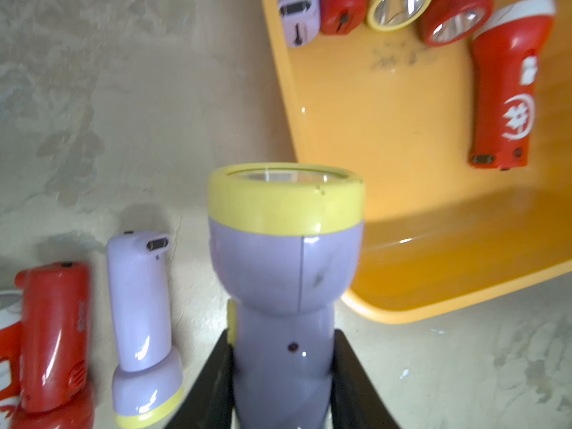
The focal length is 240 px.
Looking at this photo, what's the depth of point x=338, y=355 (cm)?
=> 7.9 cm
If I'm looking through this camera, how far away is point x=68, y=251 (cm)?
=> 18.7 cm
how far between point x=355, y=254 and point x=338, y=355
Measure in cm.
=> 3.8 cm
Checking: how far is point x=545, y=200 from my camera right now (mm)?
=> 219 mm
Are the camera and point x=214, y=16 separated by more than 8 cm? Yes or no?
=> yes
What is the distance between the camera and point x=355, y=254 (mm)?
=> 62 mm
